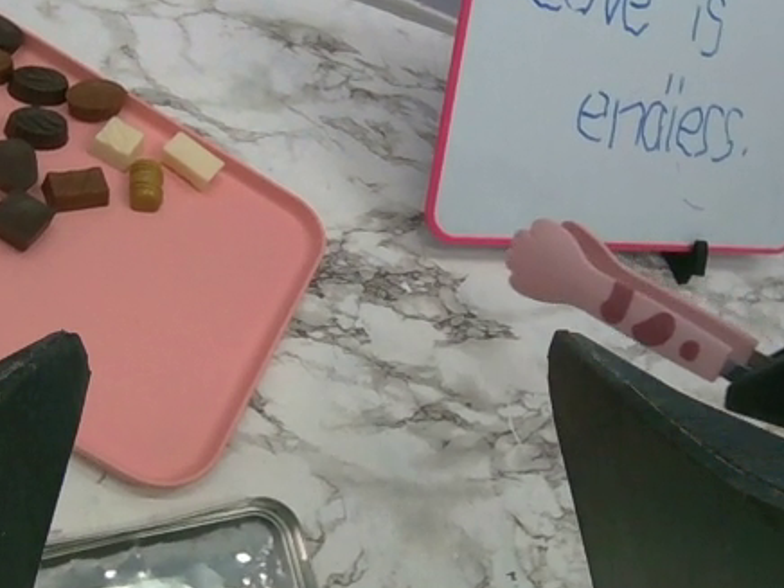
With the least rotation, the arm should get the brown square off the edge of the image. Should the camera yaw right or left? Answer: right
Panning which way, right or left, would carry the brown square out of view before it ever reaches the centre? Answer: right
